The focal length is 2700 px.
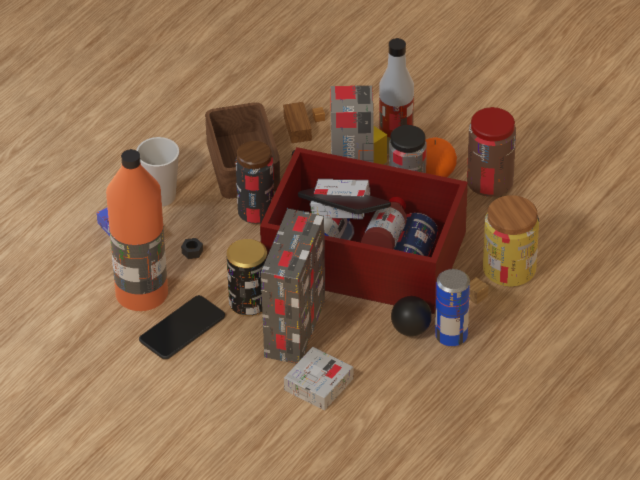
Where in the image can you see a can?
[245,276]

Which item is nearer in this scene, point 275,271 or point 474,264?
point 275,271

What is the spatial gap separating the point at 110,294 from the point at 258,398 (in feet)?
1.13

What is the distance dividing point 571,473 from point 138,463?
2.223 feet

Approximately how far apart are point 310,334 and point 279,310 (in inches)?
5.11

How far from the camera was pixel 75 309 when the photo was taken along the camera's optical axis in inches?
175.94

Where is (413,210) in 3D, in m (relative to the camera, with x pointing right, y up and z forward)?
(0.159, 0.050, 4.574)

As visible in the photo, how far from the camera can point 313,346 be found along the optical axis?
14.447ft

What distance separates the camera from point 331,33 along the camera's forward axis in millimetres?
4963

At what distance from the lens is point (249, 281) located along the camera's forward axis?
4.39m

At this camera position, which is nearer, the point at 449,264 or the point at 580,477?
the point at 580,477

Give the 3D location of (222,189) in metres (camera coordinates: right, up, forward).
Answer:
(-0.168, 0.087, 4.646)

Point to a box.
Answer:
(318, 378)

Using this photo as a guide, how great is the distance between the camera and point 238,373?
171.77 inches

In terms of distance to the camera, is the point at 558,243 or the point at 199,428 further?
the point at 558,243

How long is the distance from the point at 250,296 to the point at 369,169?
314 millimetres

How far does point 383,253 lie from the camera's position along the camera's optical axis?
14.401 ft

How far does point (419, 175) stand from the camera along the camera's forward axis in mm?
4515

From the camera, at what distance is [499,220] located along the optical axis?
4414 millimetres
